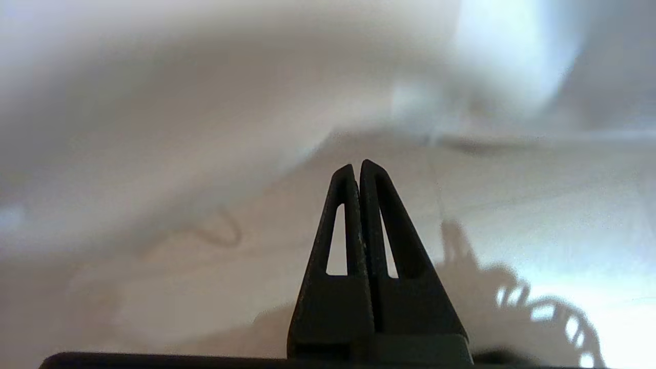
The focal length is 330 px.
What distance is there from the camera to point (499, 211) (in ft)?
1.88

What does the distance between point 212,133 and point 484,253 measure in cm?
52.7

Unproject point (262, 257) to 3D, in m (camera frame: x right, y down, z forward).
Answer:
(-0.118, 0.122, 0.586)

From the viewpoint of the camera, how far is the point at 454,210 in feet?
1.90

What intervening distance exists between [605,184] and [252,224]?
2.027 ft

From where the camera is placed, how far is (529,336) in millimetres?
546

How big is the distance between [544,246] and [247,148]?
0.54m

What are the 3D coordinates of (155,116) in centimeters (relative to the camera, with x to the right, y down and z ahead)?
(-32.6, -13.4, 61.6)

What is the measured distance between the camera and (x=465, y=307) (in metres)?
0.56

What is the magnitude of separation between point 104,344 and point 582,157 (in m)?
0.91

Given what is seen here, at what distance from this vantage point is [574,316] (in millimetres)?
546

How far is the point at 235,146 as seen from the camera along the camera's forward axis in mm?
606

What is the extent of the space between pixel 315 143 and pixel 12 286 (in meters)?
0.60

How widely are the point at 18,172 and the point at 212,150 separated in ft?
1.21

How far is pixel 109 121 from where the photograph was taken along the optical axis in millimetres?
617

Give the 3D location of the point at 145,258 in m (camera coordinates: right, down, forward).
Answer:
(-0.331, 0.126, 0.591)

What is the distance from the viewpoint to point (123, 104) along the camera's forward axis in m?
0.62

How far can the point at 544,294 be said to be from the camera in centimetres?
55.3
